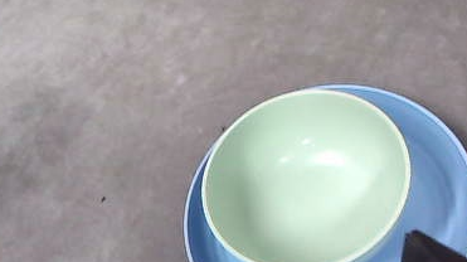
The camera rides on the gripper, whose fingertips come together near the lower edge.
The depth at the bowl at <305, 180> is 42 cm.
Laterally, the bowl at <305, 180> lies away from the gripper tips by 8 cm to the right.
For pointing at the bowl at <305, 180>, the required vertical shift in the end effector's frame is down.
